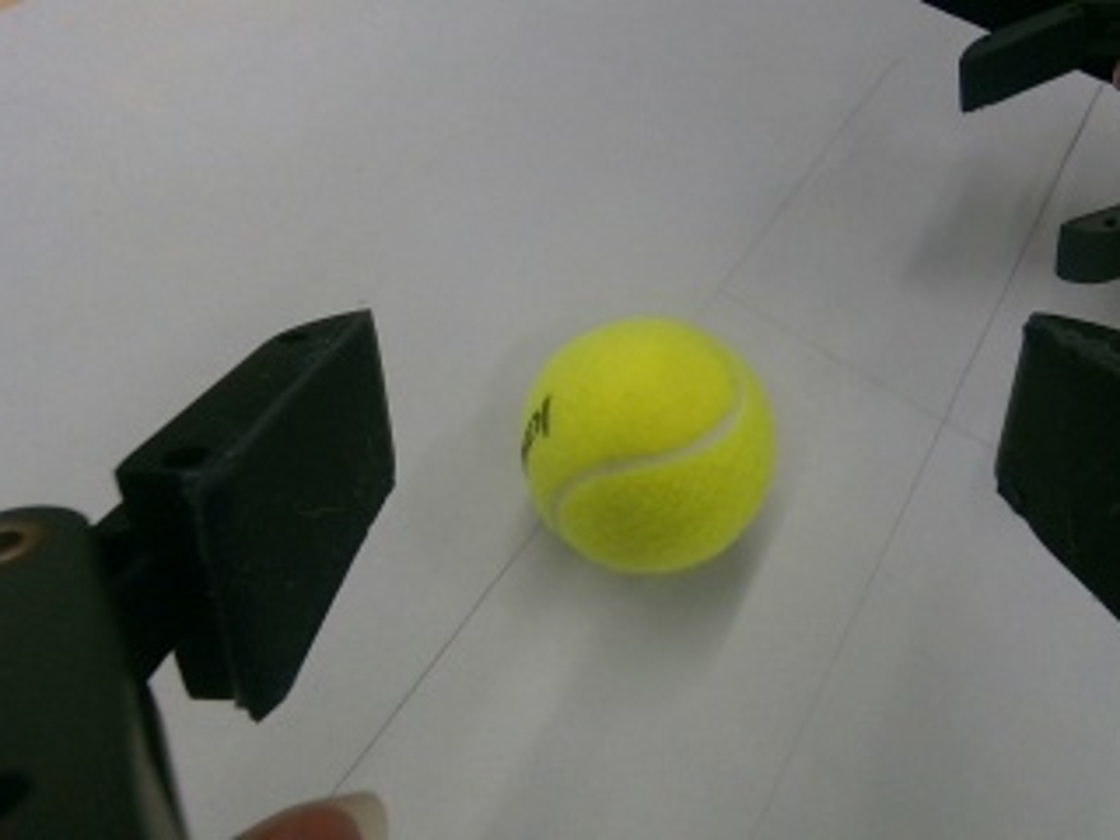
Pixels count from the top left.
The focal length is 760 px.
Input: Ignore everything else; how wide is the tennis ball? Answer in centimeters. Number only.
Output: 6.1
